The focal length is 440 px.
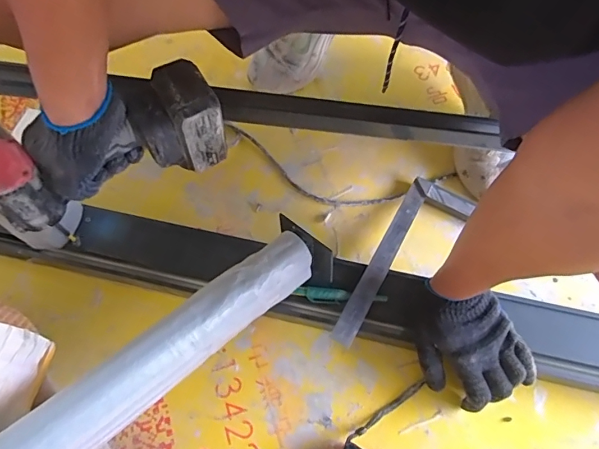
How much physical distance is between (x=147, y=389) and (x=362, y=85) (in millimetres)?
612

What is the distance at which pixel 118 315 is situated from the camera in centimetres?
60.8

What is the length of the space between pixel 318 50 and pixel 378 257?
14.99 inches

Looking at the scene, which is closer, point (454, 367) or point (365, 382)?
point (454, 367)

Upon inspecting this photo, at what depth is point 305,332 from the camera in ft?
1.93

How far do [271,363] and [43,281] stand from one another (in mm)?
362

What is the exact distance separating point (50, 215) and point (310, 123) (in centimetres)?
33.6

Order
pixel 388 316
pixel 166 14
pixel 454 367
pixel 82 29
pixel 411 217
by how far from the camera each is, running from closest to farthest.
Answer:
pixel 82 29 → pixel 166 14 → pixel 454 367 → pixel 388 316 → pixel 411 217

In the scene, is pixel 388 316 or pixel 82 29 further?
pixel 388 316

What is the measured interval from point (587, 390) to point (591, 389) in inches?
0.44

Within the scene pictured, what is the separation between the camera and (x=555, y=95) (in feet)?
1.06

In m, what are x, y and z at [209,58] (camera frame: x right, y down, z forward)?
(-0.158, -0.292, 0.796)

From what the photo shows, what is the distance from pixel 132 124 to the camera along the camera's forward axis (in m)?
0.47

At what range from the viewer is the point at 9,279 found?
2.145 feet

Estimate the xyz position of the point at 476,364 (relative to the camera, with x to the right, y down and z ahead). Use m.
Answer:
(0.205, 0.162, 0.496)

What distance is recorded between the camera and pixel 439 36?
0.47 meters

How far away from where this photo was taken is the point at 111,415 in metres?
0.40

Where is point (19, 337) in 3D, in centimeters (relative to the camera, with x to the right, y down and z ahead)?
(-26.4, 10.7, 42.0)

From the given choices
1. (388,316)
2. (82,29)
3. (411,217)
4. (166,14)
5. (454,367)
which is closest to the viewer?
(82,29)

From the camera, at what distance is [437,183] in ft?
2.23

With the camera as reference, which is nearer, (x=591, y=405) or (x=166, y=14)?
(x=166, y=14)

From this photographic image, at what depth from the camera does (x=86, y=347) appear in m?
0.58

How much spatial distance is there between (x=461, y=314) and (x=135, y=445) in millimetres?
424
